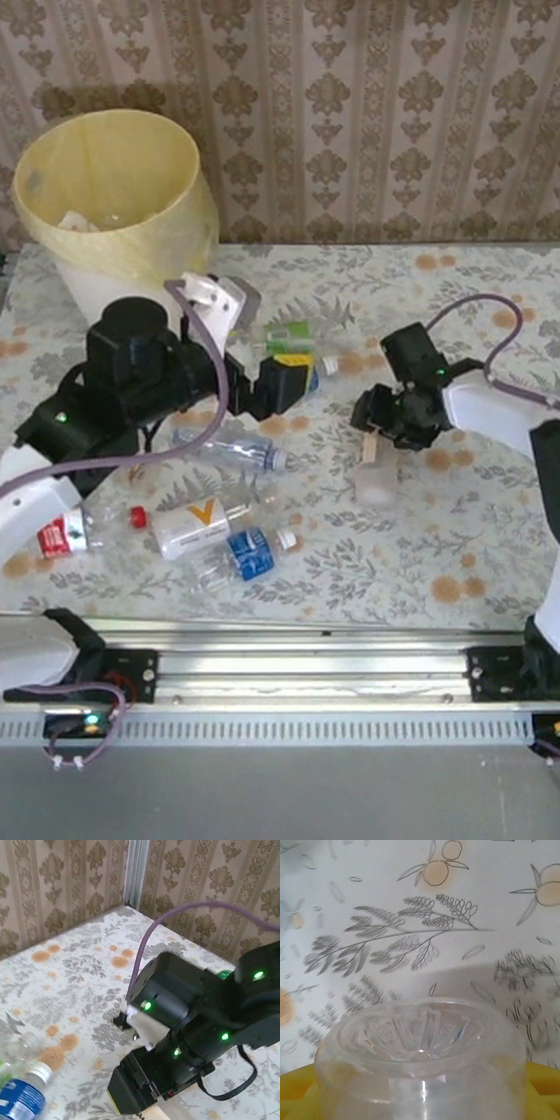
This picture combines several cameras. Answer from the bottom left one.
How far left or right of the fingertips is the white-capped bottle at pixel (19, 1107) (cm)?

13.8 cm left.

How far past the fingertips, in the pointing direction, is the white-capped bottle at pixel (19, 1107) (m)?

~0.167 m.

